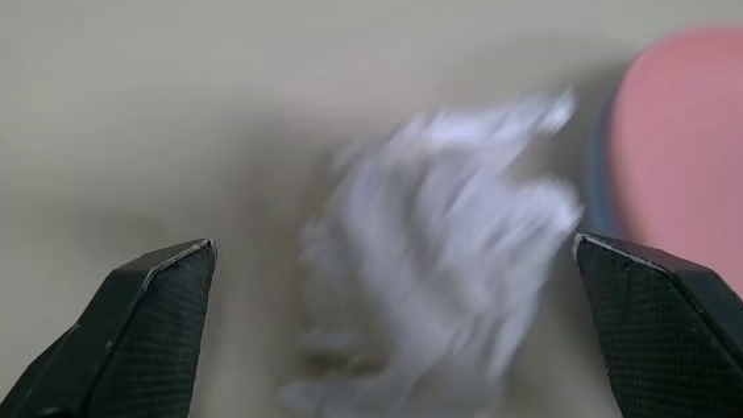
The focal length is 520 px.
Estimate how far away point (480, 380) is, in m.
0.10
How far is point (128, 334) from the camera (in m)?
0.07
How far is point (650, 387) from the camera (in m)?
0.08
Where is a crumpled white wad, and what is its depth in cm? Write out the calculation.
Pixel: (434, 260)
Edges: (324, 205), (537, 302)
Apparent span = sqrt((537 - 324)^2 + (302 - 205)^2) = 234 px
Actual span: about 4.8 cm
Distance = focal length * actual span / apparent span = 520 * 4.8 / 234 = 10.7 cm
